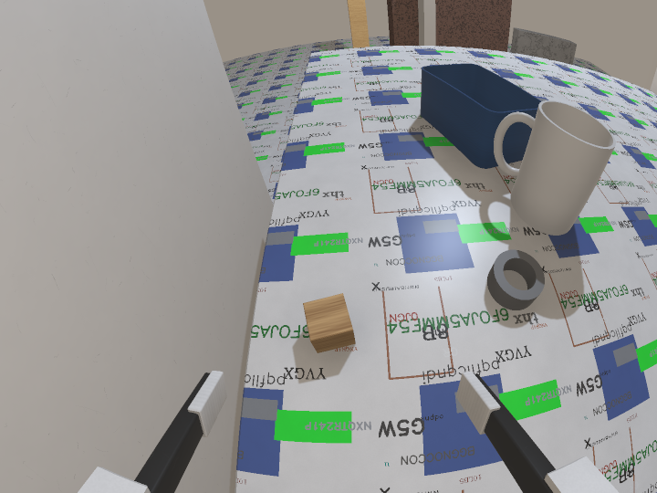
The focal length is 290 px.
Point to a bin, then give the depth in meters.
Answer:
(473, 118), 0.289 meters

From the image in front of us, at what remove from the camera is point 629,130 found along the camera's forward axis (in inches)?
14.14

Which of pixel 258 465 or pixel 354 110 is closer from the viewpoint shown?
pixel 258 465

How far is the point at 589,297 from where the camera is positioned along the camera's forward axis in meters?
0.194

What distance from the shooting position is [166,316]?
49.2 cm

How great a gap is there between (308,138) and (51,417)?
527 millimetres

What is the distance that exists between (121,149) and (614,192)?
76.6 cm

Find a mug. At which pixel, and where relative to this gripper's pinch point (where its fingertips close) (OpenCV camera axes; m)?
(556, 164), offset (0.192, -0.134, 0.080)

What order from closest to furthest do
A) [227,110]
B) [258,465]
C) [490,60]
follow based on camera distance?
[258,465] → [490,60] → [227,110]

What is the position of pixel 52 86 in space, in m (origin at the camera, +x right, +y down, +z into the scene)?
(-0.371, -0.215, 0.220)

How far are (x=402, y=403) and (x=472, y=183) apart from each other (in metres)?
0.247

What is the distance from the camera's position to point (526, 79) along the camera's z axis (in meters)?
0.502

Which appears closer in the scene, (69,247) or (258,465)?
(258,465)

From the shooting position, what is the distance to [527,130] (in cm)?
28.0

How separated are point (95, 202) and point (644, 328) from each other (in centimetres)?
70.0

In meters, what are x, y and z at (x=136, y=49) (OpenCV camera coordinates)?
(-0.363, -0.372, 0.376)

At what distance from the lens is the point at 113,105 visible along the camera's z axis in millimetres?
350

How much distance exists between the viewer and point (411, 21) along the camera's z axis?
1340mm

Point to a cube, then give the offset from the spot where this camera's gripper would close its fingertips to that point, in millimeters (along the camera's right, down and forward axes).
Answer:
[328, 323], offset (-7, -9, 82)

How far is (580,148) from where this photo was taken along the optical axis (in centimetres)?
16.5
